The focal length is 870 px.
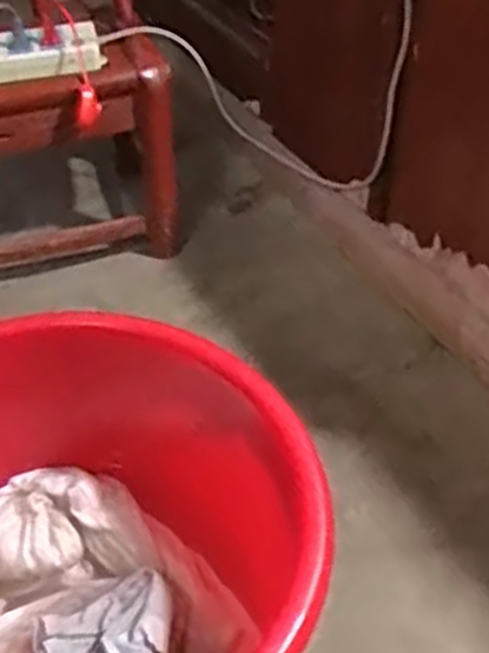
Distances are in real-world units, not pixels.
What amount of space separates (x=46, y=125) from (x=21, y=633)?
67.0 centimetres

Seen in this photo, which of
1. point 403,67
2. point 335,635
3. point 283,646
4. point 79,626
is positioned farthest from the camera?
point 403,67

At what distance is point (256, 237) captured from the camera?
134.6 centimetres

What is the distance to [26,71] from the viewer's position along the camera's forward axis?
110.0cm

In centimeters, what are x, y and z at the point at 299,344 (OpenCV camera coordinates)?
(7.6, 2.4, 123.6)

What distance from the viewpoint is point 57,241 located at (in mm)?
1248

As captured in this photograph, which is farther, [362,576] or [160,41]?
[160,41]

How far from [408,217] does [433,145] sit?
0.103 m

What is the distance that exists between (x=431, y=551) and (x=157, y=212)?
0.595 m

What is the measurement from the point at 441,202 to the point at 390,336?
21.9 cm

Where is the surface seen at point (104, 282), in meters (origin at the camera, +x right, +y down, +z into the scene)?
(-0.206, -0.065, 1.264)

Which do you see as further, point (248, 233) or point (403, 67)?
point (248, 233)

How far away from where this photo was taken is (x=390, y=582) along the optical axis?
3.031ft

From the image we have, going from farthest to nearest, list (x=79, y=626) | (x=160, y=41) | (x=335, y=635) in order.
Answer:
(x=160, y=41) > (x=335, y=635) > (x=79, y=626)

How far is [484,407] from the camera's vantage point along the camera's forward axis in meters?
1.069

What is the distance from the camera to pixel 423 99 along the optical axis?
3.397 feet

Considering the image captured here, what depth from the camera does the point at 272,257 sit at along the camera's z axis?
1296 millimetres

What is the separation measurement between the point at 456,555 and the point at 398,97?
1.712ft

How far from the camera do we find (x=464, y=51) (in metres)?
0.957

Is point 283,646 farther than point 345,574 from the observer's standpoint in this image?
No

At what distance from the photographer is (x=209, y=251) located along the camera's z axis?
4.388 ft

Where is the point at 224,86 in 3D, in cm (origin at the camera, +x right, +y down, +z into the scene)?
(-3.1, -37.2, 133.0)

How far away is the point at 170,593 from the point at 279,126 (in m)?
0.887
